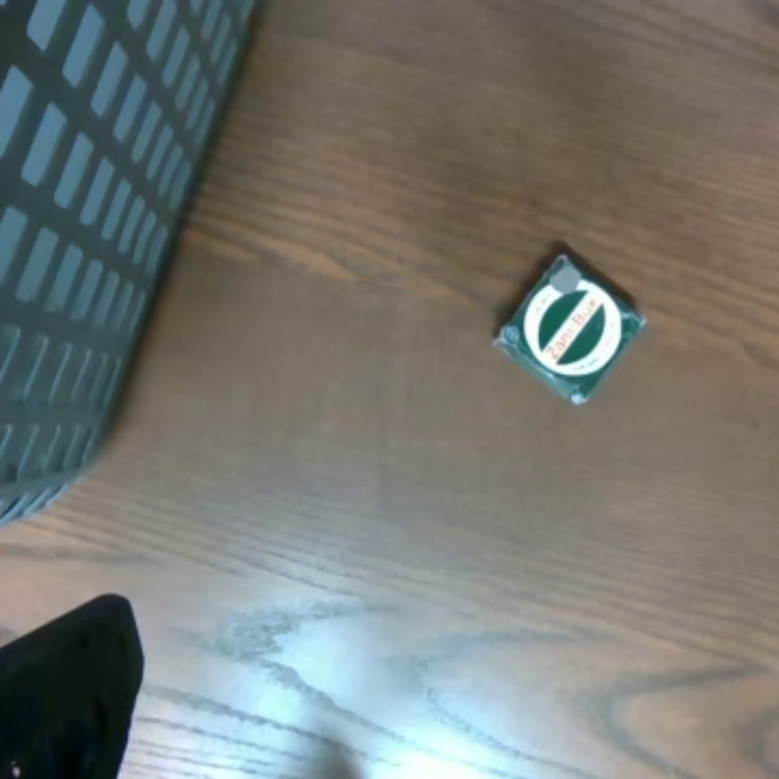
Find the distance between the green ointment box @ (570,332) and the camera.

The green ointment box @ (570,332) appears at a camera distance of 40.4 centimetres.

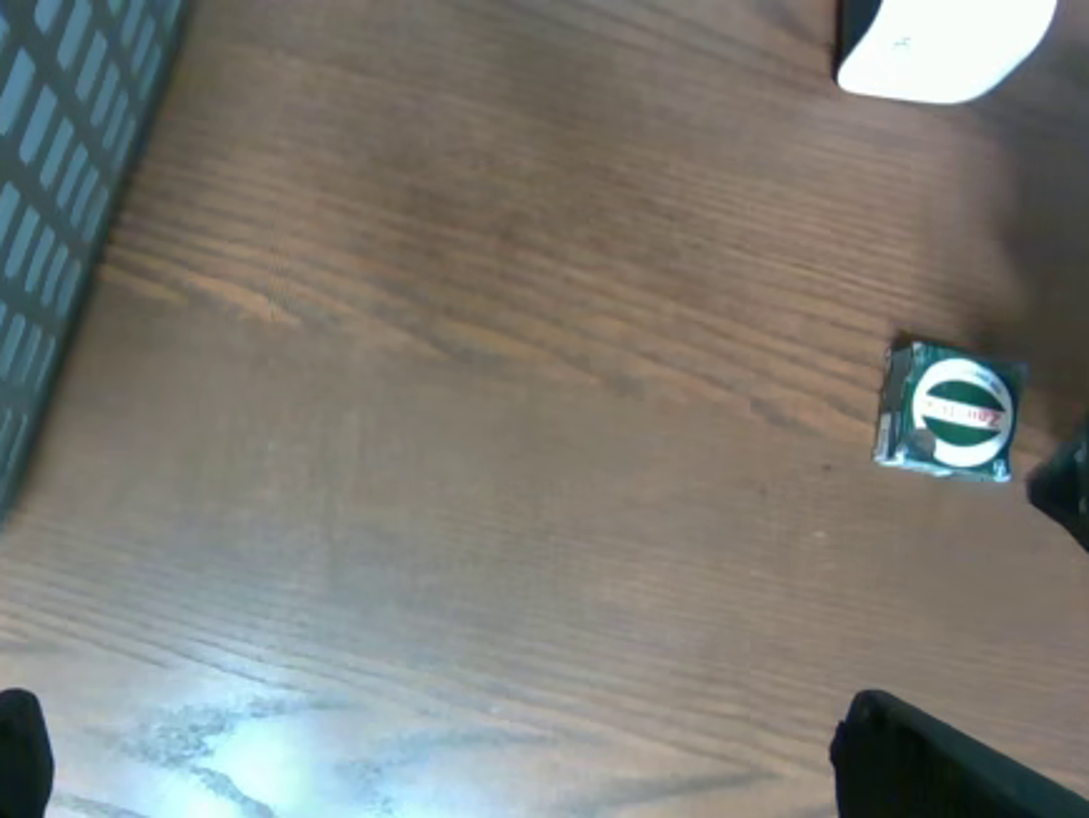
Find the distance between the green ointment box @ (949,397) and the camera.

The green ointment box @ (949,397) appears at a camera distance of 43.7 centimetres.

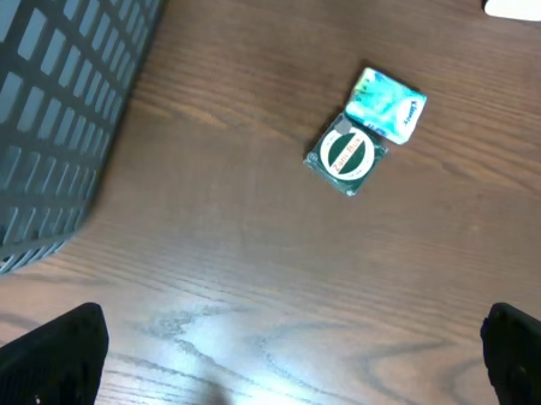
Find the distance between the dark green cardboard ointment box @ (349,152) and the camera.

The dark green cardboard ointment box @ (349,152) appears at a camera distance of 40.0 centimetres.

